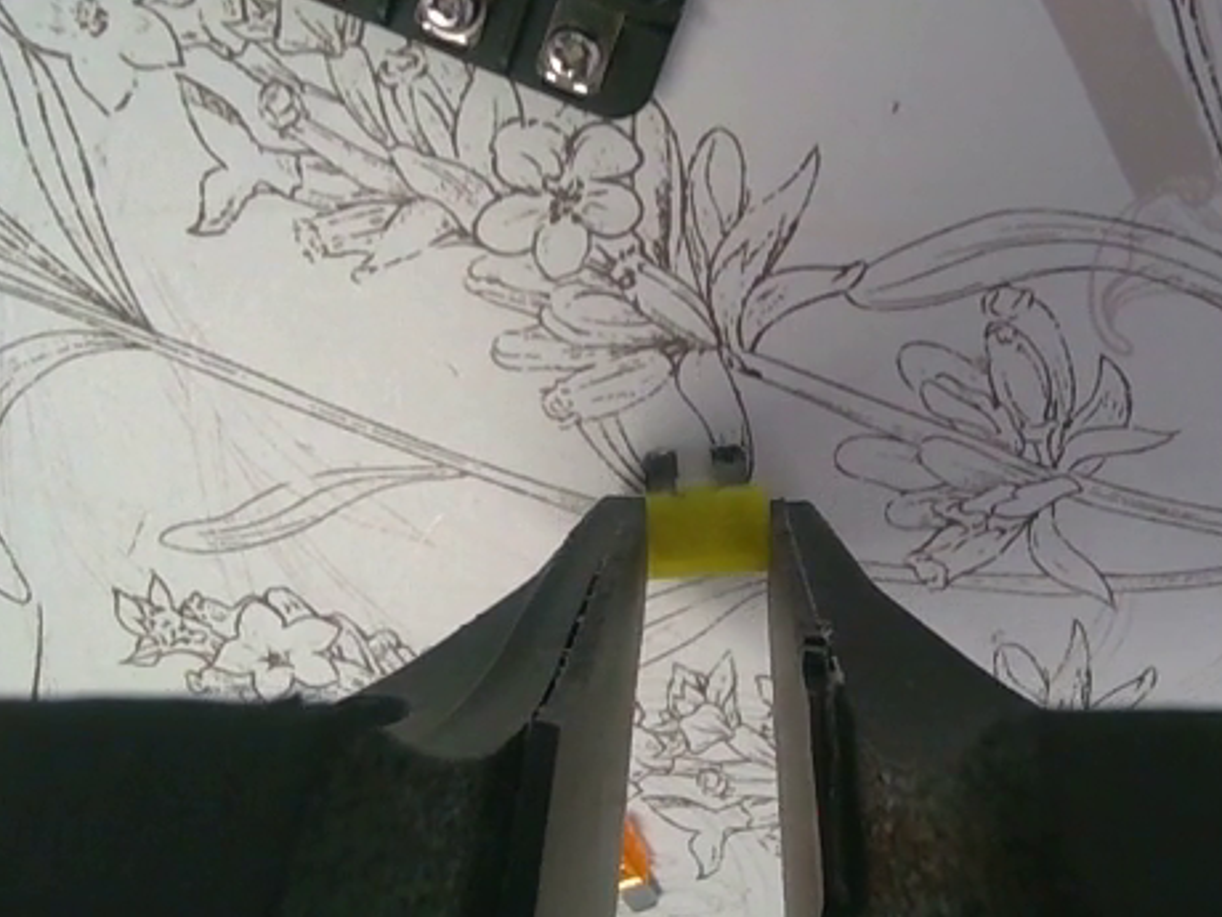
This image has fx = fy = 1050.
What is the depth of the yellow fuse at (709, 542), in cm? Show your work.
Physical size ≈ 1.3 cm
Edge pixels: (709, 487), (709, 578)
Size in pixels = 578 − 487 = 91 px
Depth = focal length × physical size / size in pixels = 1050 × 1.3 / 91 = 15.0 cm
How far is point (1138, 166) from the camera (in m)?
0.14
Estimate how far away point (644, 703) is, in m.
0.17
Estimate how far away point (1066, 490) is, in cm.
15.2
